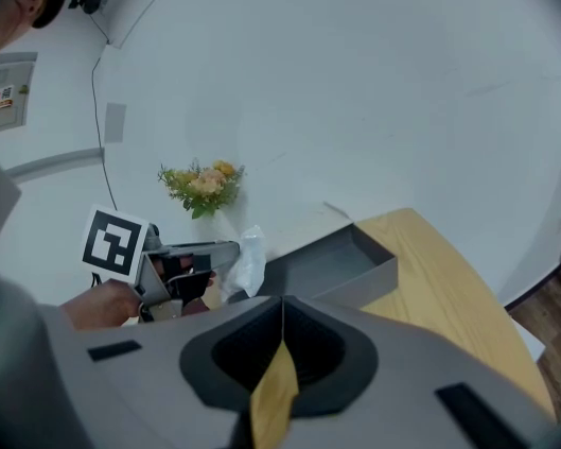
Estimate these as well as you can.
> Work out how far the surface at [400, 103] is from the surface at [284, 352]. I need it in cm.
50.3 centimetres.
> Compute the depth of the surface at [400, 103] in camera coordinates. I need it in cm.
25.0 centimetres.
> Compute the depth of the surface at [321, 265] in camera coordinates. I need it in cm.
29.2 centimetres.
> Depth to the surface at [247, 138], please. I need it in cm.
39.1 centimetres.
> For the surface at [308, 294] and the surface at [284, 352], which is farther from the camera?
The surface at [308, 294].
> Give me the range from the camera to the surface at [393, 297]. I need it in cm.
17.5 centimetres.
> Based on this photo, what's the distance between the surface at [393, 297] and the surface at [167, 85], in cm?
84.9 centimetres.
